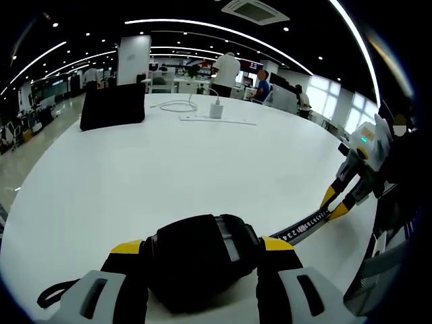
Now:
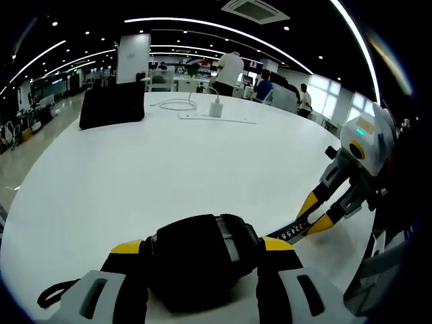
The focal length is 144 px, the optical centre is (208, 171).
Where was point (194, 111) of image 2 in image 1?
[195, 113]
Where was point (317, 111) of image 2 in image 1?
[317, 112]
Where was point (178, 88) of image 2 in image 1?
[178, 89]
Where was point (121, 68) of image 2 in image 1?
[121, 69]
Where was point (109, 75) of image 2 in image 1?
[109, 76]
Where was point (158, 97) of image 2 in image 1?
[158, 99]
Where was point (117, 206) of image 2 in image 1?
[118, 206]
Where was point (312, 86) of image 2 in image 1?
[312, 87]
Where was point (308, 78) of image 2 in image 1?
[308, 79]
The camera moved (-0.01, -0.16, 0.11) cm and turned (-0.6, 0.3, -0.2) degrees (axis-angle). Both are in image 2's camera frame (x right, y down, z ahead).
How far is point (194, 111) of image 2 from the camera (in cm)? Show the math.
Match in image 1: (195, 113)
Lens distortion: small
With the camera's turn undone = (195, 113) rotated by (0.6, -0.3, 0.2) degrees = (194, 111)
Shift in x = 194 - 194 = 0 px, too small to triangulate
Depth by eye ~ 50.7 cm
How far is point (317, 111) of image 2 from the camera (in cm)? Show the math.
Match in image 1: (317, 112)
Lens distortion: too large to triangulate
Depth by eye ~ 390.5 cm
